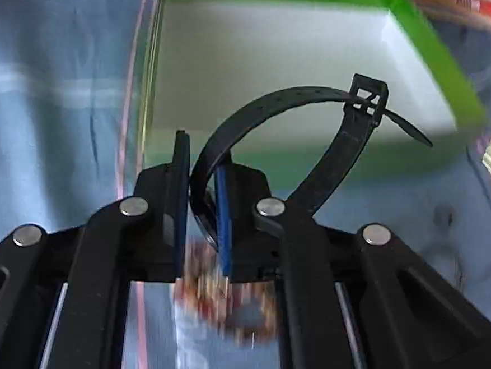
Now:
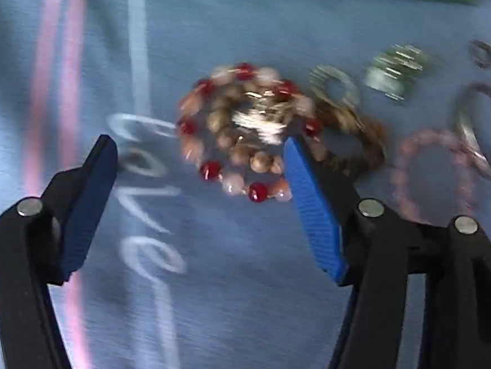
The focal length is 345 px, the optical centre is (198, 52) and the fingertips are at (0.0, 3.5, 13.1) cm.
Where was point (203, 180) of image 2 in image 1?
[223, 327]
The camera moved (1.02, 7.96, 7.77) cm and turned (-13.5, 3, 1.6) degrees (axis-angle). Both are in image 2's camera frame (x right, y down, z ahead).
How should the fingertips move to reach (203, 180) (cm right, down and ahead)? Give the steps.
In image 1: (223, 327)
Lens distortion: too large to triangulate
Depth ~ 12.5 cm
Right of the camera ~ 0.2 cm
Down from the camera ~ 4.8 cm
Offset = (right, down, depth) - fingertips = (0.2, 4.8, 12.5) - (0.0, 3.5, 13.1) = (0.2, 1.3, -0.6) cm
If I closed now, would that point be between the fingertips? maybe
